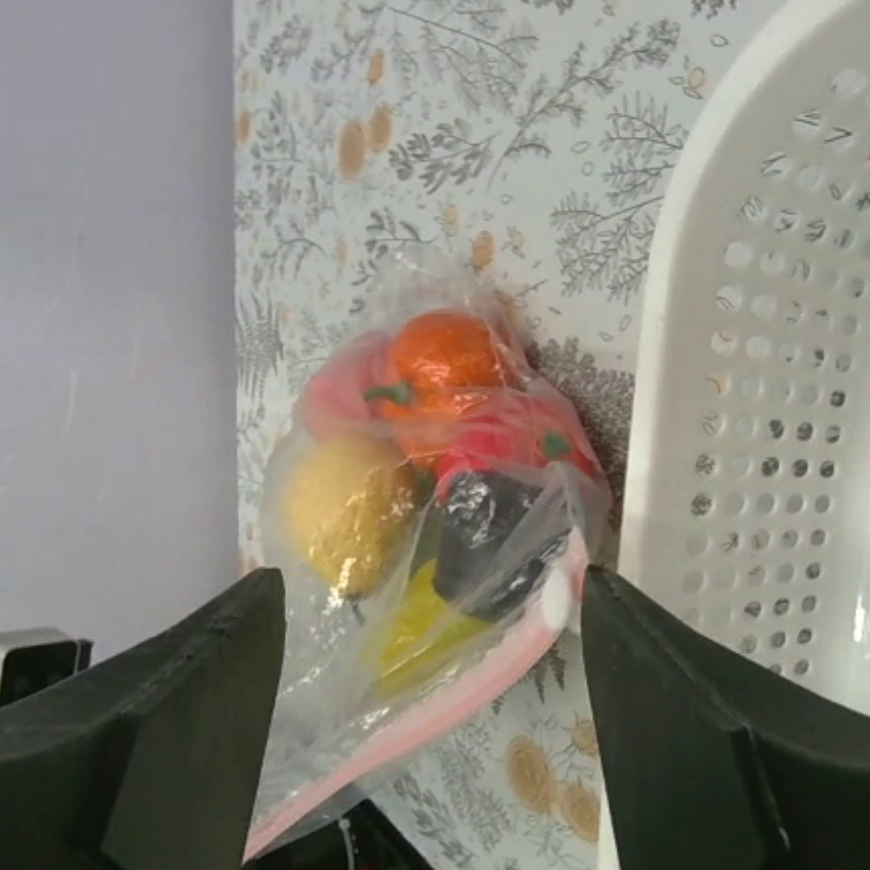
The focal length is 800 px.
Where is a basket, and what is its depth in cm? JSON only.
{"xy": [854, 496], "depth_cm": 24.8}
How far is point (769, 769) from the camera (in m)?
0.06
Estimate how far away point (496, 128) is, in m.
0.40
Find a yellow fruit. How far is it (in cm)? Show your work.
Location: (351, 500)
Endpoints: (316, 571), (378, 439)
Span in the image = √((378 - 316)² + (571 - 439)²) = 146 px
Physical span ≈ 7.1 cm
Distance from the camera = focal length · physical span / span in the image = 800 · 7.1 / 146 = 38.9 cm
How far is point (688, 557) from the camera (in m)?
0.23
